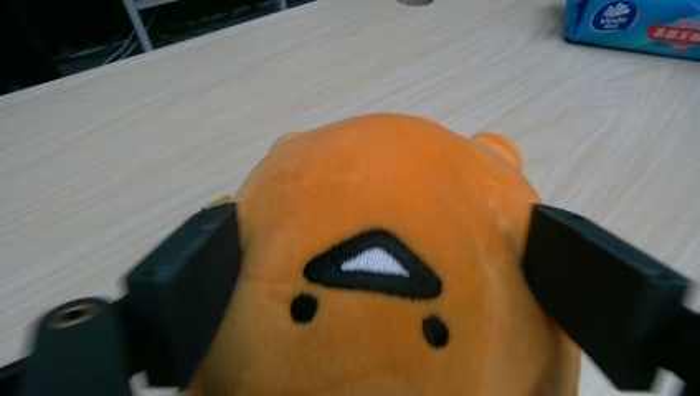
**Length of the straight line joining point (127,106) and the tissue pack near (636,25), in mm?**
roughly 473 millimeters

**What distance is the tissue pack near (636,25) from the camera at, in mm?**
roughly 339 millimeters

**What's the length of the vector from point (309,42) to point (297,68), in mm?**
roughly 58 millimeters

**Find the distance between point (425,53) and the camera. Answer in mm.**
roughly 364 millimeters

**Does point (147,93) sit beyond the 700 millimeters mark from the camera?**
no

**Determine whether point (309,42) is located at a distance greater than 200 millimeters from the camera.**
yes

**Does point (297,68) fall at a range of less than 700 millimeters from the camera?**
yes

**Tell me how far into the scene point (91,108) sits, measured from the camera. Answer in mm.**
roughly 305 millimeters

